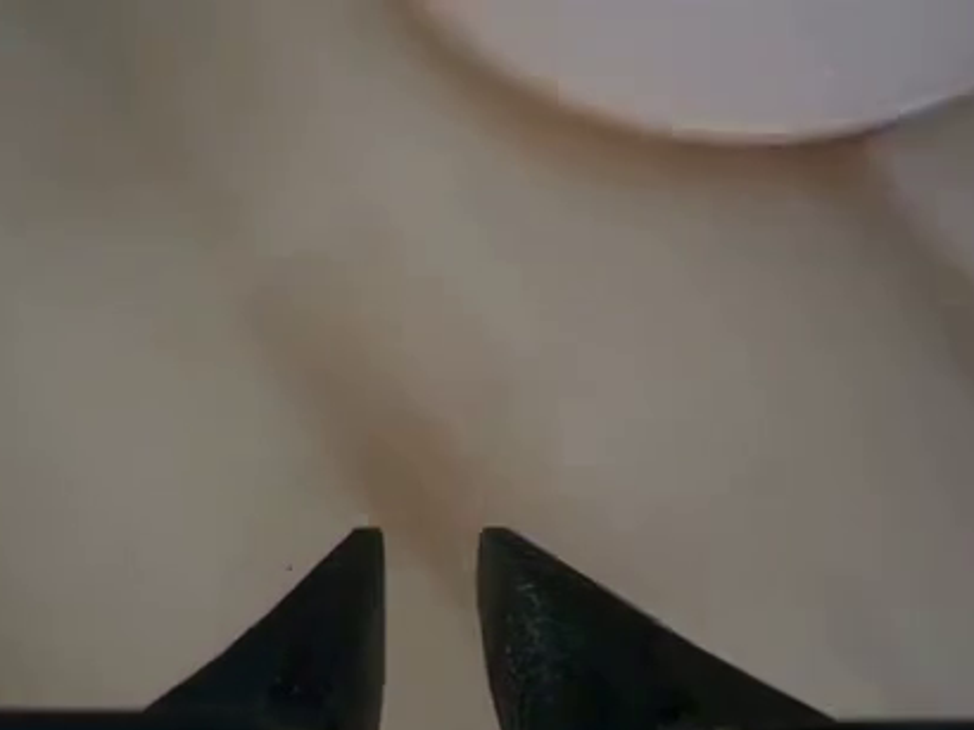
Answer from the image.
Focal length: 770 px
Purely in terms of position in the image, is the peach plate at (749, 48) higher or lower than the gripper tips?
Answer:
higher
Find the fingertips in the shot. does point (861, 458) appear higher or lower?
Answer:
higher
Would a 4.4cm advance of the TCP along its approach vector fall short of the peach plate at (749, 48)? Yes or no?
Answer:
yes
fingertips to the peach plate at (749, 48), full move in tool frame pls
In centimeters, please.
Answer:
right 8cm; up 8cm; forward 10cm
